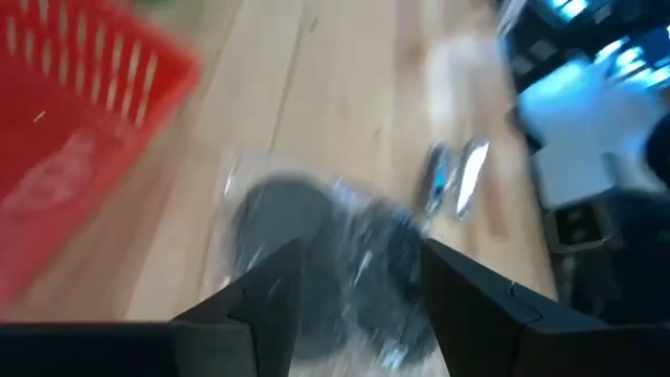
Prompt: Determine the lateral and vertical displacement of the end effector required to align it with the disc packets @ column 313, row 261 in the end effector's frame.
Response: left 0.9 inches, down 1.8 inches

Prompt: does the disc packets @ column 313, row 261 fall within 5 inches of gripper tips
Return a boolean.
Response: true

